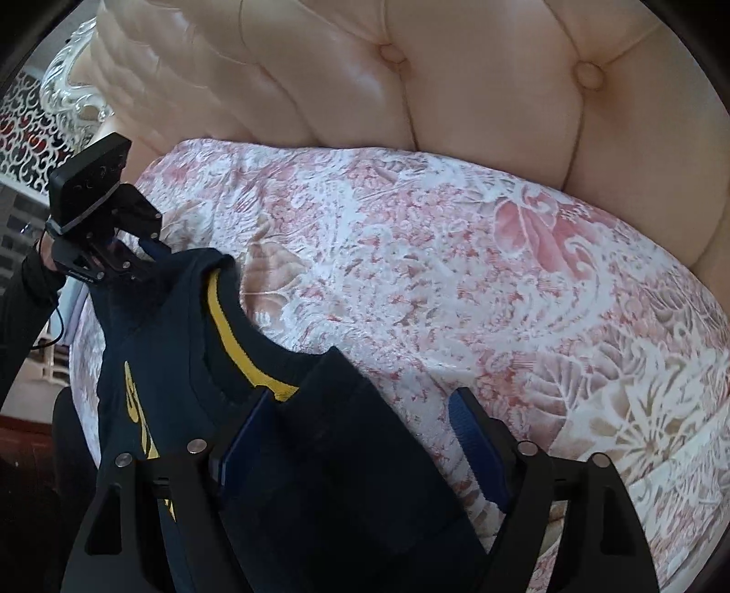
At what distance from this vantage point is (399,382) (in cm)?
13.0

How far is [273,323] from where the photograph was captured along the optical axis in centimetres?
16.5

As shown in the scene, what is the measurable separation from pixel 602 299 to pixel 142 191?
25.88 inches

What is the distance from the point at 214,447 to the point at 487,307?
12.8 centimetres

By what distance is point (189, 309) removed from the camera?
0.599ft

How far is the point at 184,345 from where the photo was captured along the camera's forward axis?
0.17 meters

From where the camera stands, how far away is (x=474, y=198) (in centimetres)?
15.8

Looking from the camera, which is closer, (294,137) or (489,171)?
(489,171)

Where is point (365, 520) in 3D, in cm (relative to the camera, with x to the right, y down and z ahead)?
(0.2, 9.5, 10.6)

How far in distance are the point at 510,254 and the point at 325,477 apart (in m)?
0.15

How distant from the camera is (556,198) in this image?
0.14 m

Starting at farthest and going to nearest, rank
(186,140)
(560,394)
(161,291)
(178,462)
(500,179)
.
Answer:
1. (186,140)
2. (161,291)
3. (500,179)
4. (560,394)
5. (178,462)

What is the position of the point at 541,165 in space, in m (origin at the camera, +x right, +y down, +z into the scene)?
(0.128, -0.106, 0.149)

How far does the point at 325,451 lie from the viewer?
0.12 metres

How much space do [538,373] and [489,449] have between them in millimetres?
57

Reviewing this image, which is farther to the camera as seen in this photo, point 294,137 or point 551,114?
point 294,137

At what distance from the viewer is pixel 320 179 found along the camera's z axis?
206 mm
